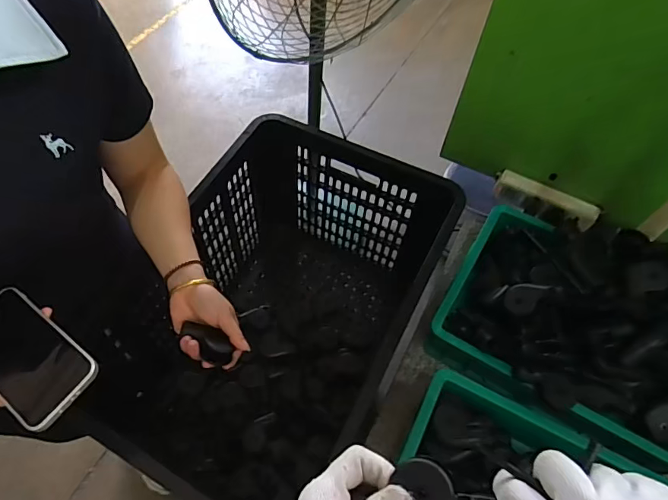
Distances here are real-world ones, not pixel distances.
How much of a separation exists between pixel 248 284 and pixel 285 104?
1.292 metres

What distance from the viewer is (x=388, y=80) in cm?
212.6

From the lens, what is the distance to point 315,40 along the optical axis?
3.534 feet

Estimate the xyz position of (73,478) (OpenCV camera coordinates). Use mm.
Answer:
(-751, 657, 1243)

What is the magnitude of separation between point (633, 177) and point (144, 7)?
98.14 inches

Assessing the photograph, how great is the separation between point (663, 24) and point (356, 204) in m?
0.476

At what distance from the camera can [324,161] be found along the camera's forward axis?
792mm

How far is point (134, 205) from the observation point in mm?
589

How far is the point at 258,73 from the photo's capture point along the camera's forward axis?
6.999 ft

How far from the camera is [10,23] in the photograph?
1.189 feet

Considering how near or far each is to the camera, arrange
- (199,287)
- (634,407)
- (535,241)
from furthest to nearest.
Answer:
1. (535,241)
2. (634,407)
3. (199,287)

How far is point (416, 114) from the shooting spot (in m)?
2.200

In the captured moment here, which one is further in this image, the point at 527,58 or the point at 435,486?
the point at 527,58

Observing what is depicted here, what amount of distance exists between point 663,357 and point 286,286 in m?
0.593

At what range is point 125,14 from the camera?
2.388 metres

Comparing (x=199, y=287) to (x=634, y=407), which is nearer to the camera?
(x=199, y=287)

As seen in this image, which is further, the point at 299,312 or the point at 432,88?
the point at 432,88

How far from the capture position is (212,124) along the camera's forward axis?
1.922 metres

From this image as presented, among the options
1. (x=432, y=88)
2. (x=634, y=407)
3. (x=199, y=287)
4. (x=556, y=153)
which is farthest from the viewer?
(x=432, y=88)

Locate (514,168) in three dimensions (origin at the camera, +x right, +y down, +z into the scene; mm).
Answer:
(324, -150, 865)

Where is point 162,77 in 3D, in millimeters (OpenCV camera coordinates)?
(-824, -827, 2111)

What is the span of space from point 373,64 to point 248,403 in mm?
1743

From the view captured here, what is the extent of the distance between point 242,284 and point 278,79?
4.780 feet
